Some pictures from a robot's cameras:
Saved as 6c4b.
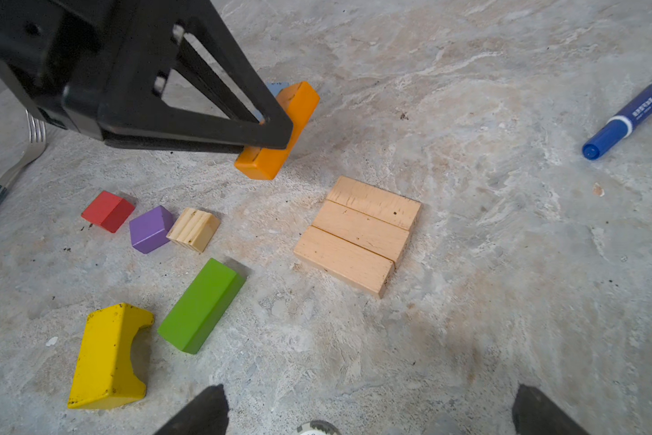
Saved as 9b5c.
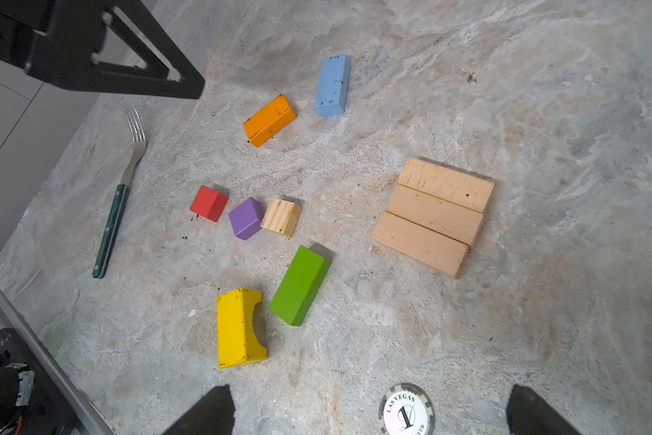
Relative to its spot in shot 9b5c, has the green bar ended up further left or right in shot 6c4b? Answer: Left
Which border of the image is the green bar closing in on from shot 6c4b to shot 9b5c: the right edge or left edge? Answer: Right edge
